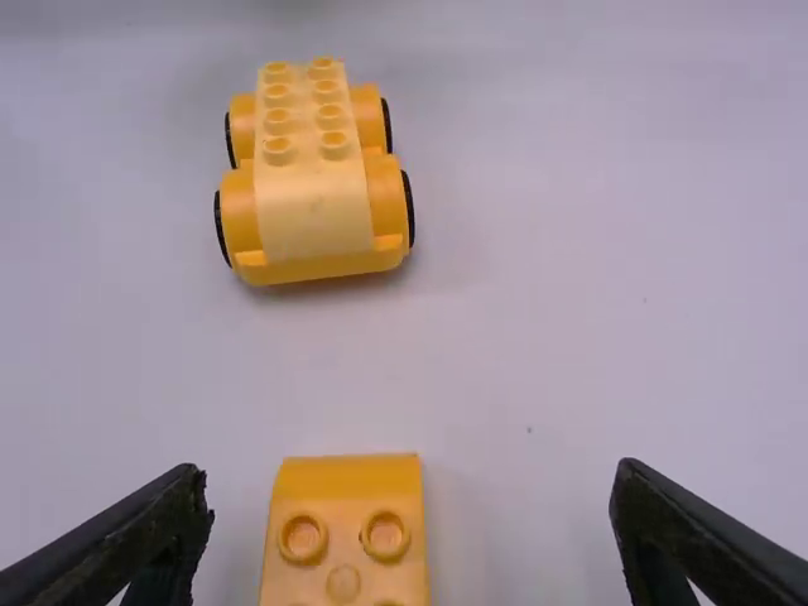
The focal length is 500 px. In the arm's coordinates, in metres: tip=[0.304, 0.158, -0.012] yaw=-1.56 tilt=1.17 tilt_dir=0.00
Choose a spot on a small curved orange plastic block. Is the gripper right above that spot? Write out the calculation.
Small curved orange plastic block: pixel (349, 482)
Spot straight below the gripper: (408, 500)
Gap right in the picture ~ -0.013 m
Gap up in the picture ~ 0.003 m
Picture right, in the arm's axes = (cos(yaw), sin(yaw)) = (cos(-1.56), sin(-1.56)) = (0.011, -1.000)
Picture up, in the arm's axes = (-sin(yaw), cos(yaw)) = (1.000, 0.011)
Move = gap right * picture right + gap up * picture up = -0.013 * (0.011, -1.000) + 0.003 * (1.000, 0.011) = (0.003, 0.013) m
Target = tip + move = (0.304, 0.158) + (0.003, 0.013) = (0.307, 0.171) m
Distance to move = sqrt(0.003**2 + 0.013**2) = 0.013 m
Lined up (within 0.02 m)? 0.013 < 0.02, so yes
